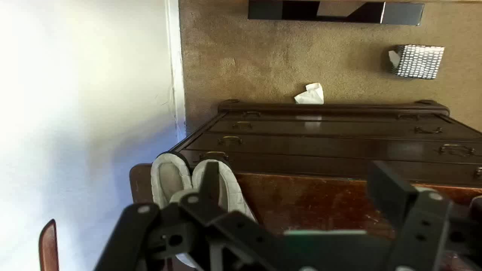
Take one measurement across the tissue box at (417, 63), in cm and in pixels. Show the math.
Real size ≈ 11.3 cm
Opposite edges: (416, 77), (419, 45)
Size in the image = √((419 - 416)² + (77 - 45)²) = 32 px
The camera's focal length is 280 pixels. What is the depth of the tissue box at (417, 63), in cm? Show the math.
Distance from the camera = focal length × real size / size in the image = 280 × 11.3 / 32 = 98.9 cm
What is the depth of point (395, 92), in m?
1.147
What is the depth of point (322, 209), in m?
0.536
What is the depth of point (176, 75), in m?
1.303
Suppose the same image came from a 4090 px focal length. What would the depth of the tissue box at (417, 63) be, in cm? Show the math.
Distance from the camera = focal length × real size / size in the image = 4090 × 11.3 / 32 = 1444.3 cm
